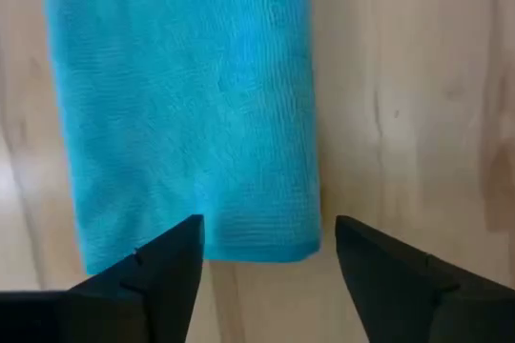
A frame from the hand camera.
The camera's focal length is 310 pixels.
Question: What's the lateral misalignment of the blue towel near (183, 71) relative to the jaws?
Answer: About 3.4 cm left, I think.

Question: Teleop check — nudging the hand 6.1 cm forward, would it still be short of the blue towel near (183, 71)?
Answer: No

